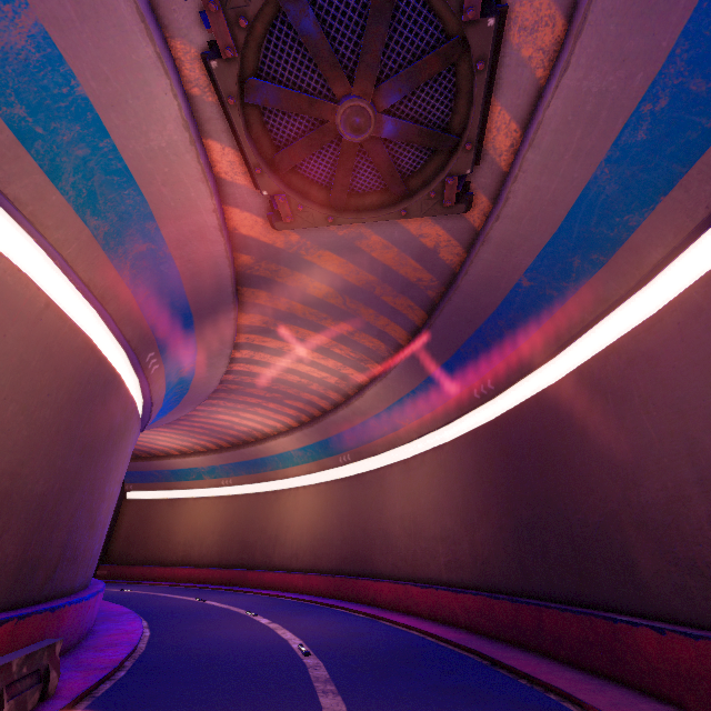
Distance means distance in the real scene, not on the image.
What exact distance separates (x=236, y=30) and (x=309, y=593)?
29049 mm

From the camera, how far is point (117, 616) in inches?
614

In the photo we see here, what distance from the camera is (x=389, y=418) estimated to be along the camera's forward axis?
2205 centimetres

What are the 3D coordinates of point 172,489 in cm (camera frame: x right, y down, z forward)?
(-1990, 1458, 3872)

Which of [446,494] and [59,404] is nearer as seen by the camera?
[59,404]

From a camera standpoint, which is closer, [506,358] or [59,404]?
[59,404]

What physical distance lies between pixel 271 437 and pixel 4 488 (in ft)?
77.8

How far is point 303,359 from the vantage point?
19859 mm

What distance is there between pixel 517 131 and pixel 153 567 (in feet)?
145

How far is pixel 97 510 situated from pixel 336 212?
1246cm

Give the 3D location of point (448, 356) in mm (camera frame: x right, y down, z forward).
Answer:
(4169, 25, 15977)

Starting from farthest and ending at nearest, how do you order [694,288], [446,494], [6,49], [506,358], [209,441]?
[209,441]
[446,494]
[506,358]
[694,288]
[6,49]

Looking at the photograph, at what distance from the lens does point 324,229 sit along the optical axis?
467 inches

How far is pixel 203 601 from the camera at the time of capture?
71.5ft

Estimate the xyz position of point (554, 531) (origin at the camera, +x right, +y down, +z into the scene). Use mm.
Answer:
(6271, 5537, 11180)

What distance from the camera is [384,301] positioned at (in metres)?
15.1

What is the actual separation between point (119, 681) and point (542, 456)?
1306cm

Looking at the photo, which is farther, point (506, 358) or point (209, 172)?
point (506, 358)

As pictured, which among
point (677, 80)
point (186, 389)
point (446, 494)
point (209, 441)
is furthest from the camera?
point (209, 441)

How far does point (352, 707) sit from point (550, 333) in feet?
35.9

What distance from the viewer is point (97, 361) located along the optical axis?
33.8 ft

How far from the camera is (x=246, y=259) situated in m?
12.6

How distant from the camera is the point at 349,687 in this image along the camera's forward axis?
803 cm
